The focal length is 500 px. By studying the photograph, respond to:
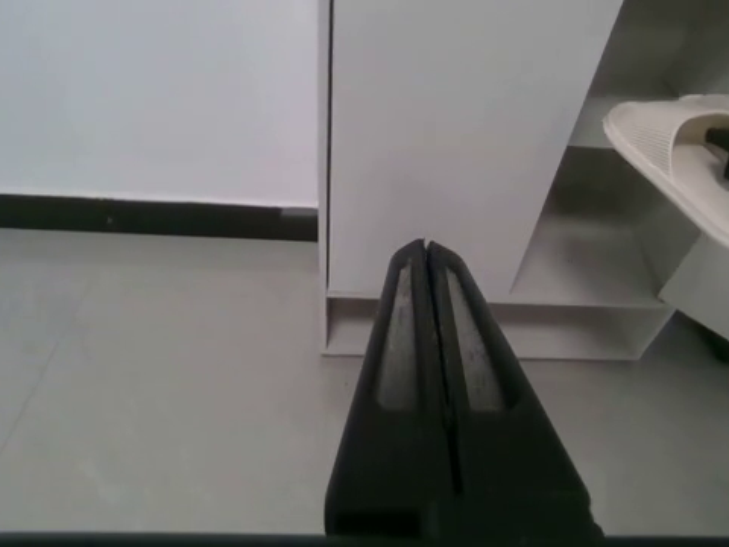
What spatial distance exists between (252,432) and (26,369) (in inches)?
11.08

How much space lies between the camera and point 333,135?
406 mm

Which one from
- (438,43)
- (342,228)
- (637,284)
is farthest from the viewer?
(637,284)

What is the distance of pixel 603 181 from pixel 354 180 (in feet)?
1.42

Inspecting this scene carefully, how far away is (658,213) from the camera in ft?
1.92

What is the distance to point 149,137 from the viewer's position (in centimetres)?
65.5

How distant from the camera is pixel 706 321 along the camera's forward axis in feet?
1.73

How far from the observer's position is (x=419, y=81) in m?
0.38

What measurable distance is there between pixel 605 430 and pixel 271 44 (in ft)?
2.00

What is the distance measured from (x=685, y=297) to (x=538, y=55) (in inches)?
13.46

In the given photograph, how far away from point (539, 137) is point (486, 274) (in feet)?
0.54

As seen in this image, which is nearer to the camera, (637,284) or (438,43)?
(438,43)

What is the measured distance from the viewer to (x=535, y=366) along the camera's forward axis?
0.65 m

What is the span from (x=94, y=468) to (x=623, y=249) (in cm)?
66.3

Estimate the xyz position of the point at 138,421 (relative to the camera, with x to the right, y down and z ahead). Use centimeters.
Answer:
(-25.3, 16.6, 56.1)

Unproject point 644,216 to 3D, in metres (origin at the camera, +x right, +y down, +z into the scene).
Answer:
(0.357, -0.073, 0.616)

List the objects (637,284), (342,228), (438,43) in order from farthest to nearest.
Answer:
(637,284), (342,228), (438,43)

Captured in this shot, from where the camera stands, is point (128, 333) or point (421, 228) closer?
point (421, 228)

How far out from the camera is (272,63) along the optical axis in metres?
0.59

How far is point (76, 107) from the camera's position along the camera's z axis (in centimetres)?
62.7

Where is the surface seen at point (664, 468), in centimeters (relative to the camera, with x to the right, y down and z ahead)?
(35.2, 22.9, 56.0)

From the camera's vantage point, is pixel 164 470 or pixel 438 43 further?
pixel 164 470

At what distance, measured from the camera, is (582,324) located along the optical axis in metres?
0.68
